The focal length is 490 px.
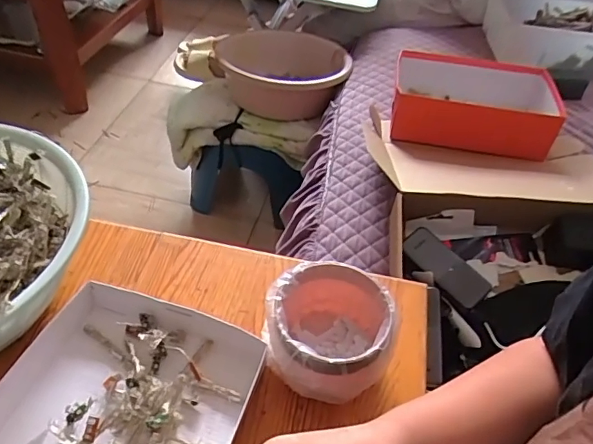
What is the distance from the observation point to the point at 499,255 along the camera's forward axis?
74.1 centimetres

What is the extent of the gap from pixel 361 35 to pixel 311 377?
128.2cm

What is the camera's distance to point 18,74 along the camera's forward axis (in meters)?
1.55

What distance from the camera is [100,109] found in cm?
172.9

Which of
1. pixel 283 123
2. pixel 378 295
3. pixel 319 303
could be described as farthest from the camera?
pixel 283 123

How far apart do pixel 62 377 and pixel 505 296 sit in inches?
22.92

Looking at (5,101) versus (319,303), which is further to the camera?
(5,101)

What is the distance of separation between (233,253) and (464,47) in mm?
1131

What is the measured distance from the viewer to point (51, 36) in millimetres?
1537

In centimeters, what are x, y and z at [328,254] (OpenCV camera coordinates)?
(5.0, 5.1, 76.4)

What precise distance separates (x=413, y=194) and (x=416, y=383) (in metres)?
0.29

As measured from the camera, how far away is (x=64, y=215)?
0.57 m

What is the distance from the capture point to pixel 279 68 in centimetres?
136.1

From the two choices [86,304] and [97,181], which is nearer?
[86,304]

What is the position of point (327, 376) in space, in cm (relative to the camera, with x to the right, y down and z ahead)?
(2.8, 14.3, 45.0)

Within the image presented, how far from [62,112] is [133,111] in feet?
0.76

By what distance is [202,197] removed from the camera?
4.563 feet

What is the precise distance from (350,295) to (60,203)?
14.39 inches

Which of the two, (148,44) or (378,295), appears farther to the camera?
(148,44)

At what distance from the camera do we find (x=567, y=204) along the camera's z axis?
0.71m

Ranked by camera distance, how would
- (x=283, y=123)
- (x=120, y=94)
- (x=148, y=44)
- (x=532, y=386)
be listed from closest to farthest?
1. (x=532, y=386)
2. (x=283, y=123)
3. (x=120, y=94)
4. (x=148, y=44)

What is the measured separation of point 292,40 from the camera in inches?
51.35

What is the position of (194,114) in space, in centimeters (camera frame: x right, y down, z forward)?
(-24.9, -26.4, 119.5)
